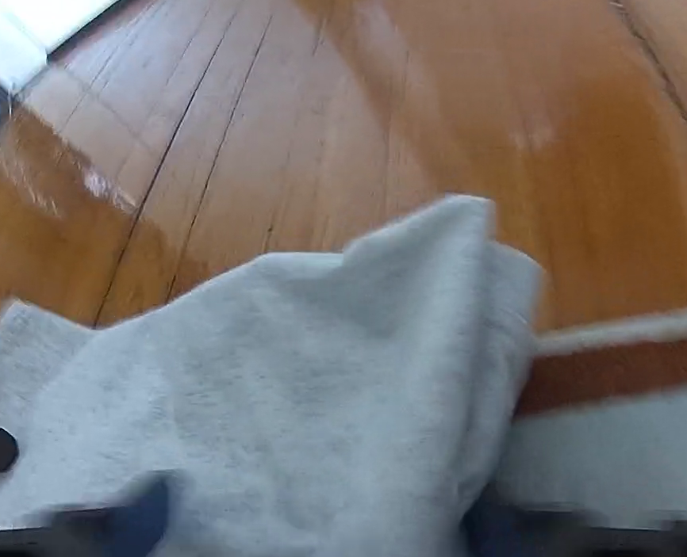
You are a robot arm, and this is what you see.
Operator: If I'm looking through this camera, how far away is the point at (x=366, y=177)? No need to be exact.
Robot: 26 cm
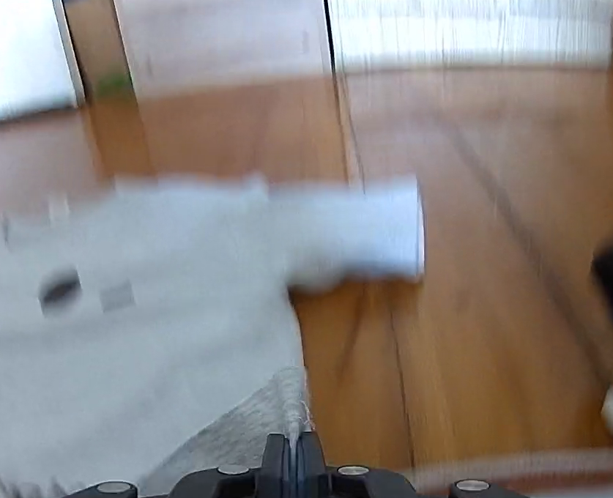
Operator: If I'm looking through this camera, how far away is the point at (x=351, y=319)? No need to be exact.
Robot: 40 cm
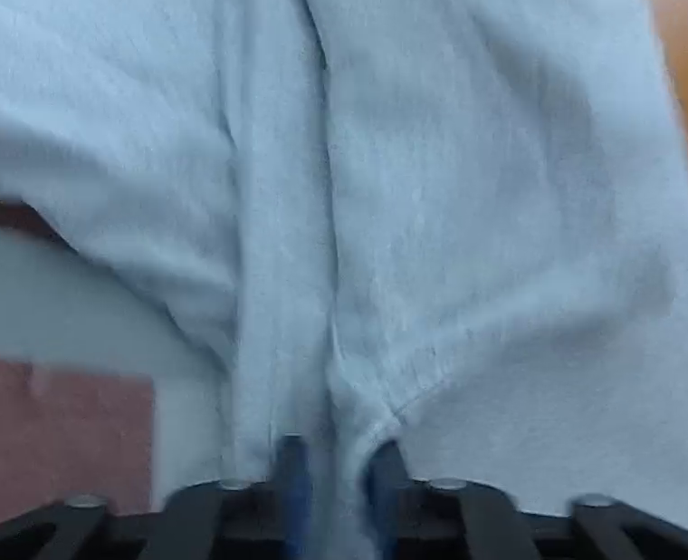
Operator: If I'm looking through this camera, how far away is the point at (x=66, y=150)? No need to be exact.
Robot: 16 cm
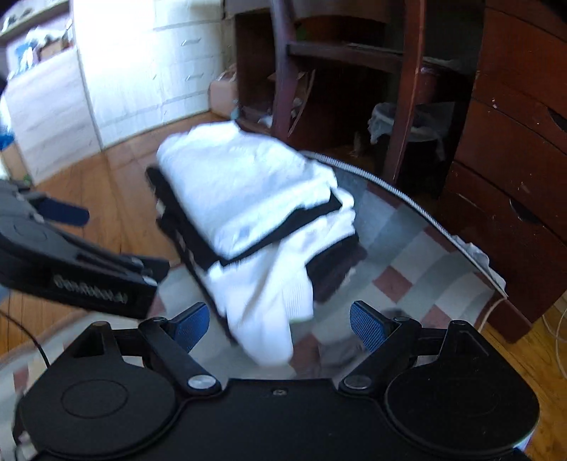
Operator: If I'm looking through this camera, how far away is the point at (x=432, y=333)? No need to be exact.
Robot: 8 cm
